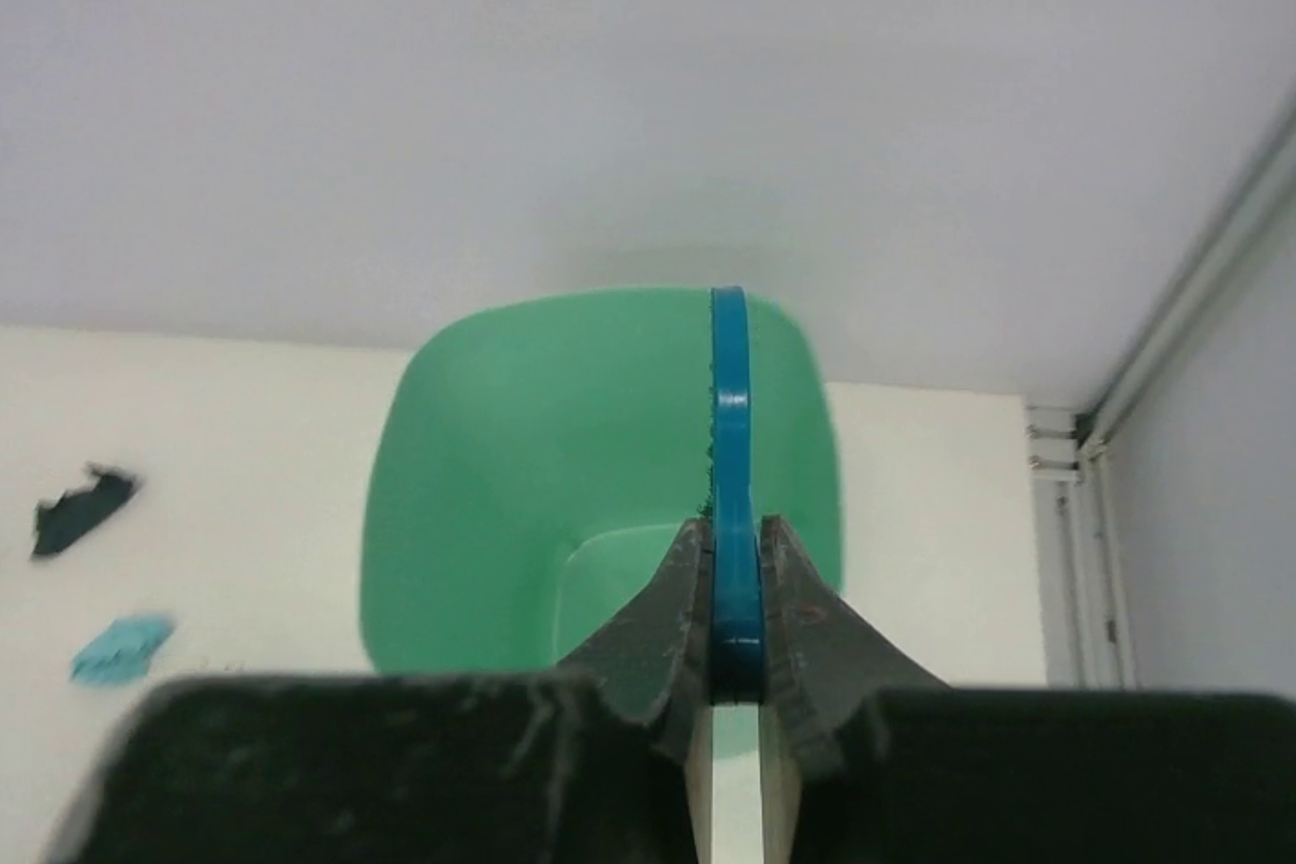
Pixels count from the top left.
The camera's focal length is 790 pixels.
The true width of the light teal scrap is 1.7 inches.
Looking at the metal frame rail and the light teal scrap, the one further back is the light teal scrap.
